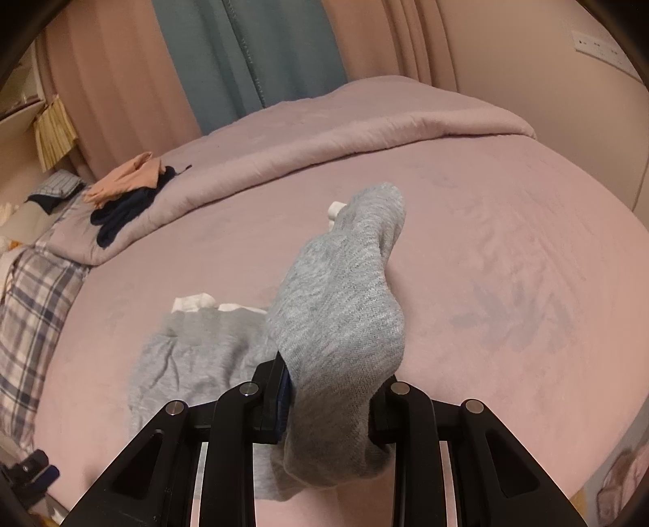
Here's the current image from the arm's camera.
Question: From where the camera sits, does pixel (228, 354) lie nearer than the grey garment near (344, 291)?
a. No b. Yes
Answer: a.

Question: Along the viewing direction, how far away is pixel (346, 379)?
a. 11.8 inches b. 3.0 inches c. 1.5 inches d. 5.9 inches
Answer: b.

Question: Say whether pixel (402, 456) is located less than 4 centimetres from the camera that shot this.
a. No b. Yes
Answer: a.

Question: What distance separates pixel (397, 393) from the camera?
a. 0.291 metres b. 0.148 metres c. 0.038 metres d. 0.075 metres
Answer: d.

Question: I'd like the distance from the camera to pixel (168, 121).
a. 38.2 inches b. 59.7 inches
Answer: a.

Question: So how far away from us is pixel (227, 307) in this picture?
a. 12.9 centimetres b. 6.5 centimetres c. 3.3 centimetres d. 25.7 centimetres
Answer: d.

